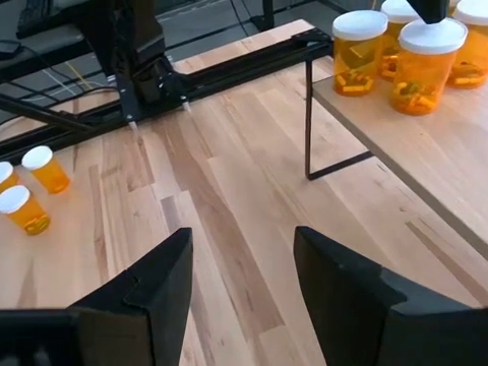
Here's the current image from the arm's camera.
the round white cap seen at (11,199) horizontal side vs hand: left
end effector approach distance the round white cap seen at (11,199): 31.5cm
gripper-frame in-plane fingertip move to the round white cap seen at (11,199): left: 29.4cm; down: 12.3cm
